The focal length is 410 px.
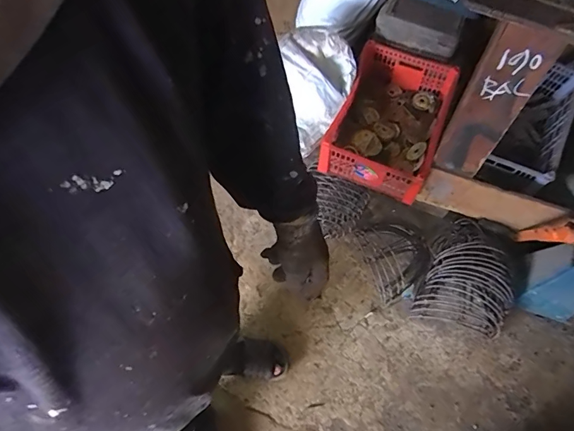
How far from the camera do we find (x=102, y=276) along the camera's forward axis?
24.4cm

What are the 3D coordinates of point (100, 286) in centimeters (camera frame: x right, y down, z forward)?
(-10.7, 4.1, 24.5)

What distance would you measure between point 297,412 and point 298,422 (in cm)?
2.7

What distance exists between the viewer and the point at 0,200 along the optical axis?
0.631 feet

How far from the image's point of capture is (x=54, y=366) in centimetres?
23.7

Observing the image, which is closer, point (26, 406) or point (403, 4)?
point (26, 406)

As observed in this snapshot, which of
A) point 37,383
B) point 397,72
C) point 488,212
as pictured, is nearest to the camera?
point 37,383

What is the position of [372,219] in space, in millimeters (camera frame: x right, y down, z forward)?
(298, 15, 1392)

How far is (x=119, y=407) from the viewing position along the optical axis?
0.285 metres

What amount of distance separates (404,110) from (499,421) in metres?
0.979

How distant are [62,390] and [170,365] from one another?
0.234ft

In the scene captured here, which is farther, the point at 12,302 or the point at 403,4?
the point at 403,4

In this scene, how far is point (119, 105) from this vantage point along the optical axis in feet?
0.689

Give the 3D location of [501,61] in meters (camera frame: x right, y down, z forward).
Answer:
(0.429, -0.307, 0.803)

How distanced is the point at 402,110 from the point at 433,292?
0.594 meters

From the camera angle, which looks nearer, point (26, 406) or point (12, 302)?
point (12, 302)

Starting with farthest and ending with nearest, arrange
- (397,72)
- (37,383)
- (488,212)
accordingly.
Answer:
(397,72) > (488,212) > (37,383)

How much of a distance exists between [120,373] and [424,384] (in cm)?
109.9

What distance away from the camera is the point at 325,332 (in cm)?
122.8

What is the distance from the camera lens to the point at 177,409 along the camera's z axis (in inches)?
14.05

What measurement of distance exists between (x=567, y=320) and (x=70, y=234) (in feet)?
4.610

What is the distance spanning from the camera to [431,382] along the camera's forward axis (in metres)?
1.162

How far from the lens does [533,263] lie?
3.708 feet
